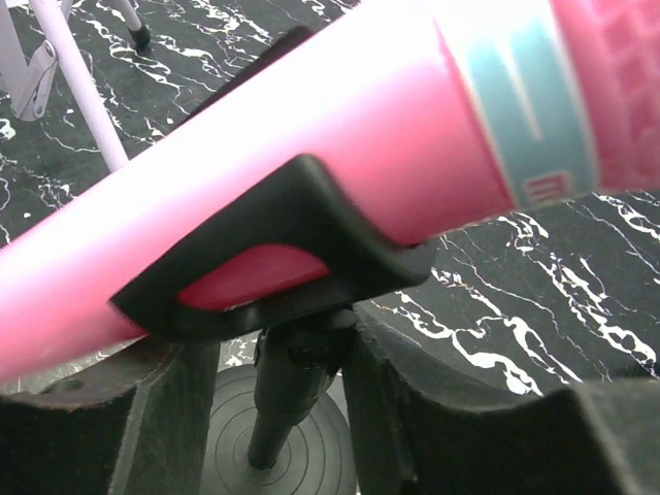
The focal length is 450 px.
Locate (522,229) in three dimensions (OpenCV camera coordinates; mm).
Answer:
(175, -16, 429)

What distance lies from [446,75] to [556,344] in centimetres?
35.0

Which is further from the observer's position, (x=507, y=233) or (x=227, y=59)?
(x=227, y=59)

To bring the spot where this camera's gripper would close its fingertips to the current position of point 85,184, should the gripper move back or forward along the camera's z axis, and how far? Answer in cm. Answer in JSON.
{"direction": "forward", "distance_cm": 19.3}

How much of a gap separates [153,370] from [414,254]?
5.2 centimetres

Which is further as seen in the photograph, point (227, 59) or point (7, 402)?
point (227, 59)

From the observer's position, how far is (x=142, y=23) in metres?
0.496

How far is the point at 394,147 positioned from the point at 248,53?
50.0cm

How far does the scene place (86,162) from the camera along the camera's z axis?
0.354 metres

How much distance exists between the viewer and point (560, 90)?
5.8 cm

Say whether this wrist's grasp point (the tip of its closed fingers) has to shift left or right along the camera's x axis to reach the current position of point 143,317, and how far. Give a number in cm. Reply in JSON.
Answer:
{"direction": "left", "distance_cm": 1.7}

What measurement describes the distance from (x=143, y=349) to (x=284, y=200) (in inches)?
2.03

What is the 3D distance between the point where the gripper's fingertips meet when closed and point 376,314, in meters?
0.196

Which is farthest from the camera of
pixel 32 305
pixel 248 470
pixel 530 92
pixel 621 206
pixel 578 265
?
pixel 621 206

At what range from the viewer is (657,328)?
392mm

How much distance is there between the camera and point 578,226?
1.472ft

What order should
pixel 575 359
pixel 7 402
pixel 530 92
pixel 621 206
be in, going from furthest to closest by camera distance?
pixel 621 206
pixel 575 359
pixel 530 92
pixel 7 402

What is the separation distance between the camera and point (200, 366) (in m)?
0.113

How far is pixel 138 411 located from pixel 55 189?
33.4 centimetres

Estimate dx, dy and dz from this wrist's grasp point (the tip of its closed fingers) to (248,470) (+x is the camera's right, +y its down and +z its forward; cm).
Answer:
(-2.9, 10.8, 10.0)

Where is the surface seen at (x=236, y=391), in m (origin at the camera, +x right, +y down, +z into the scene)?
(-0.058, 0.090, 0.273)

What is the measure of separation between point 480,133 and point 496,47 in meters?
0.011

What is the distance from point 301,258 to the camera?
0.070 m

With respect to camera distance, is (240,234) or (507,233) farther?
(507,233)

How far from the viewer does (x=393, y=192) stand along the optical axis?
6.6 centimetres

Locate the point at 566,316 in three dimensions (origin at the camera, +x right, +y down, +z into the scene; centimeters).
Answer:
(18.9, 5.5, 37.7)

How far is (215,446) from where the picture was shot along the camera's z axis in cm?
25.2
